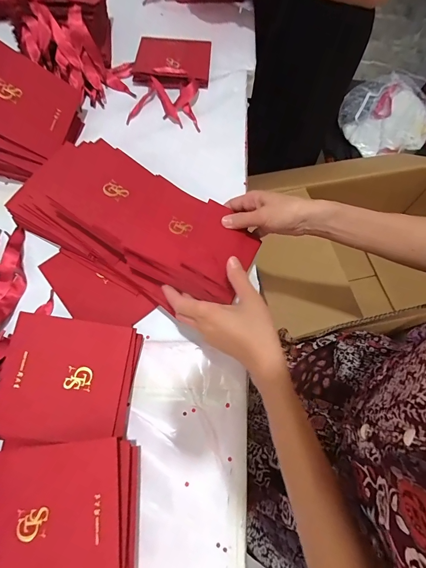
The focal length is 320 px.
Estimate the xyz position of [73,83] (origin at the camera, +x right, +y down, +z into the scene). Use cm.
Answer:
(-24.5, -35.1, 55.8)

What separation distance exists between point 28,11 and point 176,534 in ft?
2.61

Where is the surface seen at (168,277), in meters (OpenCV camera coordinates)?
(-0.054, -0.008, 0.392)

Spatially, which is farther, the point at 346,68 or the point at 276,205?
the point at 346,68

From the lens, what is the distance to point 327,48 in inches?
24.27

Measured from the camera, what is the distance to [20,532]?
315mm

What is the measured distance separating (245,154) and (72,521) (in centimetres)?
55.6

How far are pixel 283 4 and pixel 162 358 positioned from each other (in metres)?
0.65

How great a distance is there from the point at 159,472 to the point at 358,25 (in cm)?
76.9

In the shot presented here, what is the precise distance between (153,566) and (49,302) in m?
0.35

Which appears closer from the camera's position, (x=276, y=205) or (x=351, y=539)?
(x=351, y=539)

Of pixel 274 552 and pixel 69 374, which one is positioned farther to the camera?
pixel 274 552

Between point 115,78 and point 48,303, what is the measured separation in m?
0.43

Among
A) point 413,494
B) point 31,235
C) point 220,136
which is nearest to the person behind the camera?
point 413,494

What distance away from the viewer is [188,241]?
0.41m

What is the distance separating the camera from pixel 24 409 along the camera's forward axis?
1.189ft

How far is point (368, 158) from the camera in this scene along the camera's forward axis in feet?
3.10

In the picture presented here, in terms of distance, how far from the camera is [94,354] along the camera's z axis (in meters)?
0.40

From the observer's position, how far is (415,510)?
0.20 metres

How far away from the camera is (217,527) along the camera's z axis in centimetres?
38.1

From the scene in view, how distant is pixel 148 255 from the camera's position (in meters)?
0.38

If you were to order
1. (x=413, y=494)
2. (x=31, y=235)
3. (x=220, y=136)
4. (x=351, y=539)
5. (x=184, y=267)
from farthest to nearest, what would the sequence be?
1. (x=220, y=136)
2. (x=31, y=235)
3. (x=184, y=267)
4. (x=351, y=539)
5. (x=413, y=494)

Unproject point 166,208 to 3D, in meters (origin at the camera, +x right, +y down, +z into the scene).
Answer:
(-0.064, -0.105, 0.439)
